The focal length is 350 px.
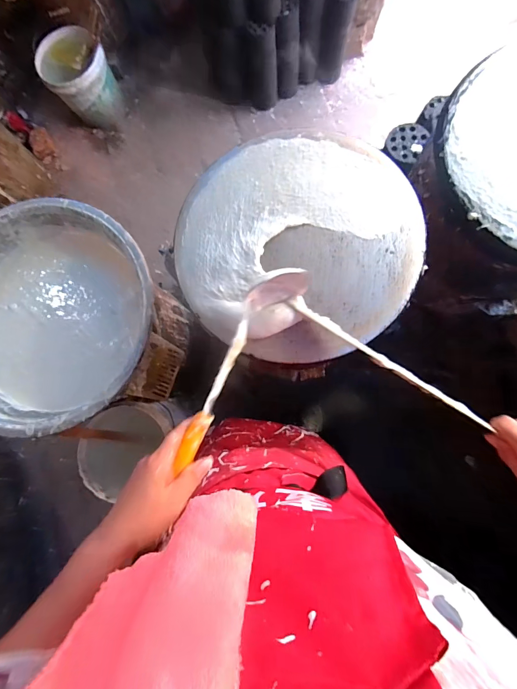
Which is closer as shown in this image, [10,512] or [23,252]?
[23,252]

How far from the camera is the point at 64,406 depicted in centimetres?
80.3

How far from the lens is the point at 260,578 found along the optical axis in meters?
0.242

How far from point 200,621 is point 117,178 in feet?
5.587

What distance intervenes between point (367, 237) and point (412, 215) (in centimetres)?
7.5

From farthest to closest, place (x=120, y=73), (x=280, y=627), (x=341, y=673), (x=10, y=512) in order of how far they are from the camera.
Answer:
(x=120, y=73), (x=10, y=512), (x=280, y=627), (x=341, y=673)

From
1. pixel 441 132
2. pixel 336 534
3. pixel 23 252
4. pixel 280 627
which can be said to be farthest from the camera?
pixel 23 252

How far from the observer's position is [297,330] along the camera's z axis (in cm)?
51.2

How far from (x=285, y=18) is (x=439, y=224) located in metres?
1.070

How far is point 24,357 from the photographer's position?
80.5cm

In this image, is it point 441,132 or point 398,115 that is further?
point 398,115

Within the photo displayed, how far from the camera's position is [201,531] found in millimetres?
228

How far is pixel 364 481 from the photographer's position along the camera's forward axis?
124.5cm

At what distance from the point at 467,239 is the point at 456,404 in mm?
270

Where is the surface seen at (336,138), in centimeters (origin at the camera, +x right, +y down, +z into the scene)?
(12.3, -32.7, 54.2)

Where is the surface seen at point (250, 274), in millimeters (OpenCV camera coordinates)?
(-12, -106, 516)

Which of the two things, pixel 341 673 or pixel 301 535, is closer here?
pixel 341 673

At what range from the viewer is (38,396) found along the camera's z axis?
31.70 inches

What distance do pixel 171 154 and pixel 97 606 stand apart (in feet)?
5.390

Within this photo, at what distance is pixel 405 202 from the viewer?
1.707 feet

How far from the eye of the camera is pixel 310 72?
1.348 m

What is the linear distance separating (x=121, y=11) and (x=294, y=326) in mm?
1823

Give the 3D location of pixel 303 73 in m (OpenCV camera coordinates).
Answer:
(0.179, -1.086, 1.352)
